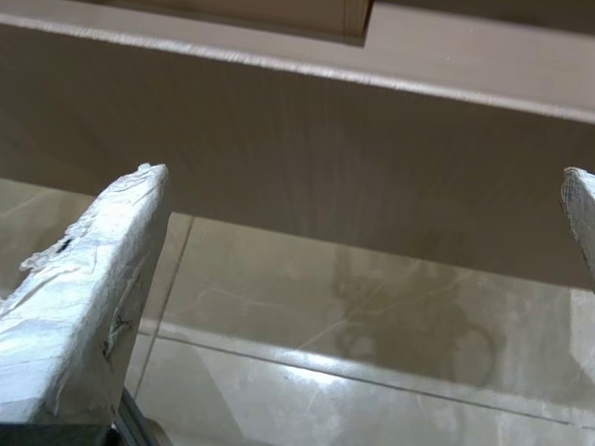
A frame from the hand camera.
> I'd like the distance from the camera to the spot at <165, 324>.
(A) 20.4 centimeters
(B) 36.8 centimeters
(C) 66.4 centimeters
C
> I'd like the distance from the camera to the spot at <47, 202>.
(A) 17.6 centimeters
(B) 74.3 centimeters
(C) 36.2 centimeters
B
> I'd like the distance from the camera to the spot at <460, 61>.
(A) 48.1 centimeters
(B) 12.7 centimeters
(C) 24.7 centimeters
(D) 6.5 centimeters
A
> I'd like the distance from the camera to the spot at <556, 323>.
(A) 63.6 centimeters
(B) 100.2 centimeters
A
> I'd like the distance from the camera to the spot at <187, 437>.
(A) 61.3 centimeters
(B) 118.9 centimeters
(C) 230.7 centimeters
A
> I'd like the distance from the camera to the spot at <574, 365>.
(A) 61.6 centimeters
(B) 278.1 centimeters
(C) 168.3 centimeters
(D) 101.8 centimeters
A
